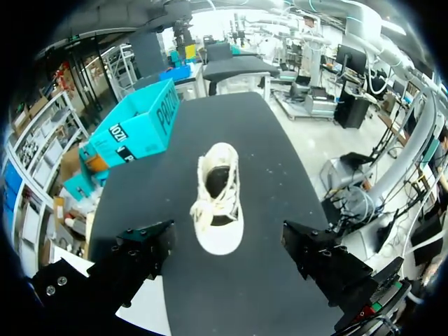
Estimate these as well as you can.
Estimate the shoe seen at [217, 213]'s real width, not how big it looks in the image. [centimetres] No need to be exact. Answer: Roughly 8 cm.
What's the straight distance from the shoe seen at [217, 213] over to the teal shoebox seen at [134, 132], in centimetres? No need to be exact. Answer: Roughly 36 cm.
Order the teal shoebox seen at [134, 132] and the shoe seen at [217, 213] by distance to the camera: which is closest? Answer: The shoe.
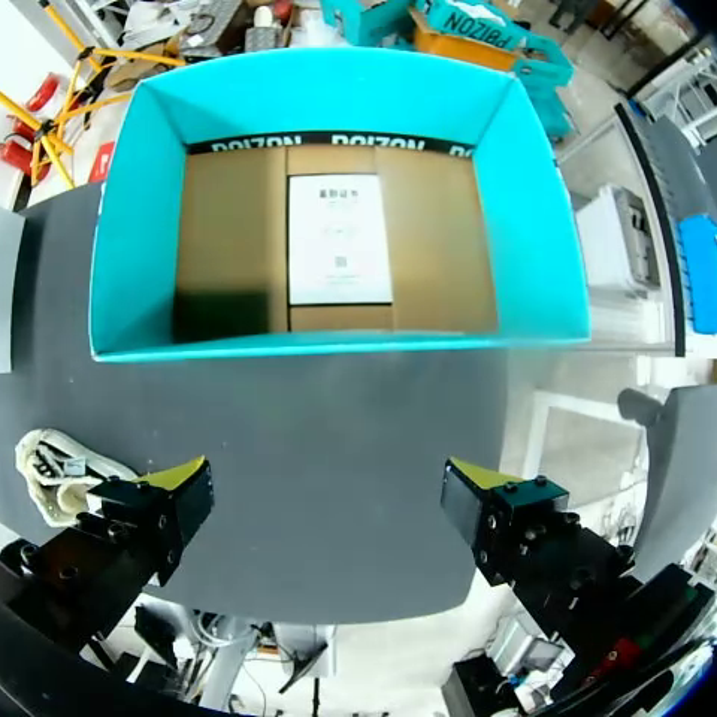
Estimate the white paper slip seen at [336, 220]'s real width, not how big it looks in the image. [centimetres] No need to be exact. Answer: Roughly 11 cm.
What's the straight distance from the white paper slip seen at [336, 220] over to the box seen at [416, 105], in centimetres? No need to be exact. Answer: Roughly 17 cm.
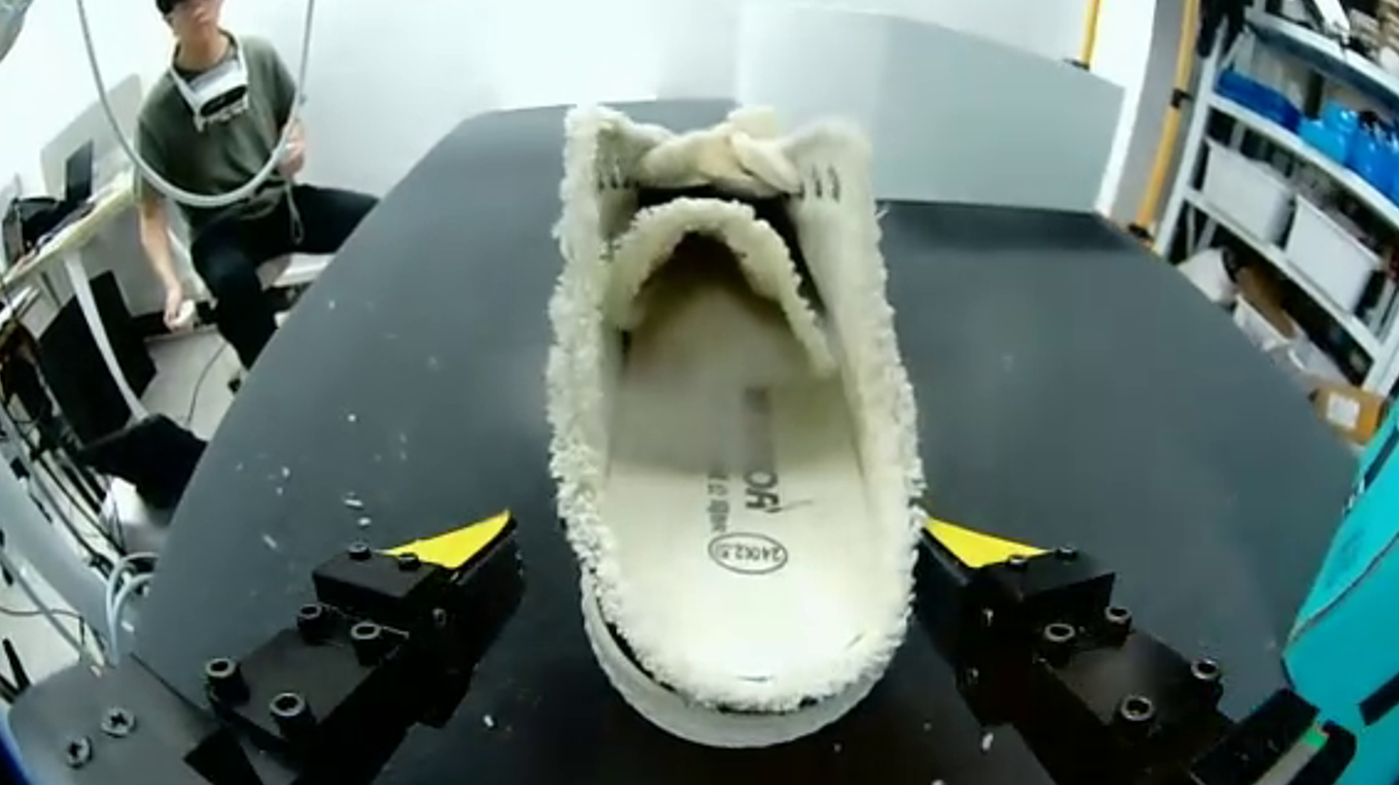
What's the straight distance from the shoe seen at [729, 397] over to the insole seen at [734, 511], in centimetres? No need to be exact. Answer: Roughly 3 cm.
